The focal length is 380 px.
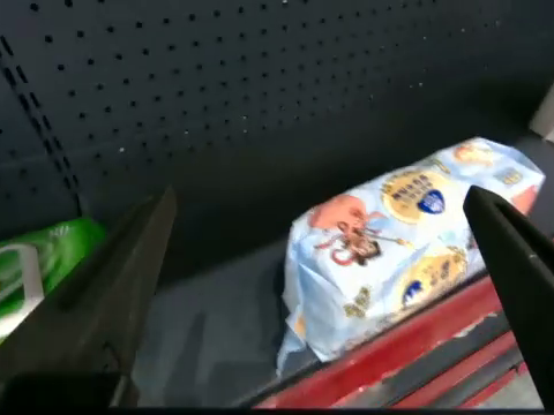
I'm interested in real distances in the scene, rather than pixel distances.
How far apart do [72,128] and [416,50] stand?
451 millimetres

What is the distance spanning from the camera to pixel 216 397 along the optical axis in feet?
0.897

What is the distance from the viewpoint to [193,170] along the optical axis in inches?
18.24

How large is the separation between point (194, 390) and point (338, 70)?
40.6 centimetres

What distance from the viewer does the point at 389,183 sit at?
0.951 feet

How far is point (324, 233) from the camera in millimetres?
251

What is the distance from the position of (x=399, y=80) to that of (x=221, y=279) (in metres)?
0.400

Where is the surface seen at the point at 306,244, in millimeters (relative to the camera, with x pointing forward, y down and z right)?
(245, 25, 19)

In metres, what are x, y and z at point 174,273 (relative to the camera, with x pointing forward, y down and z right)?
(0.357, 0.063, -0.096)

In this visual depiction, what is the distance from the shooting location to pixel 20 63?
342 mm

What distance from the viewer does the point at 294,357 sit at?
292mm

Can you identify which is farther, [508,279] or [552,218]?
[552,218]

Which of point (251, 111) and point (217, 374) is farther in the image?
point (251, 111)

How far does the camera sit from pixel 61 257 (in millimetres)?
286

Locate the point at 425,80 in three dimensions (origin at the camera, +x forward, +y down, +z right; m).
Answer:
(0.578, -0.196, 0.227)

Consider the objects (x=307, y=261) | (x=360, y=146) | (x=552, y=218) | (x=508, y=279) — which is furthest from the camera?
(x=360, y=146)

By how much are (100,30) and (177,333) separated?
0.277 metres

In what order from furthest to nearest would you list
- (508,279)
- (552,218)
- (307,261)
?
(552,218)
(307,261)
(508,279)

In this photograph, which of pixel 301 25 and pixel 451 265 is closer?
pixel 451 265

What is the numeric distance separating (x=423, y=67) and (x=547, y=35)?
0.962 ft

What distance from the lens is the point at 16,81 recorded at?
0.350 m

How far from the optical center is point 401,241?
24.9cm
